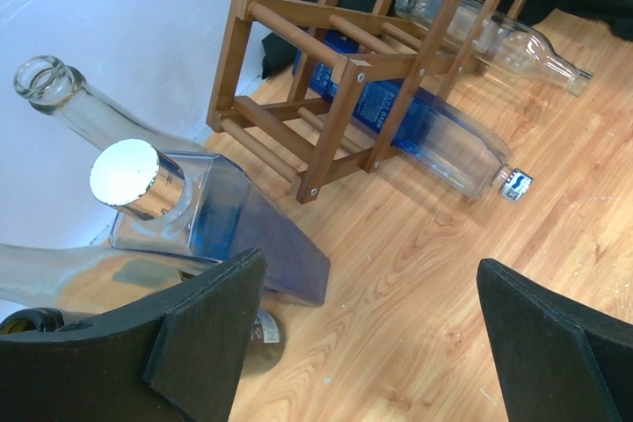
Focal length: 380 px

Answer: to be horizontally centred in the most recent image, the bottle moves right.
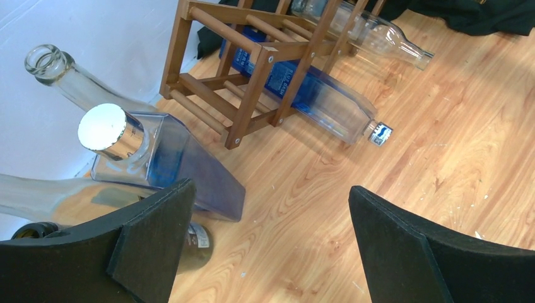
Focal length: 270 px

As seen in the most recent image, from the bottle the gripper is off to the right.
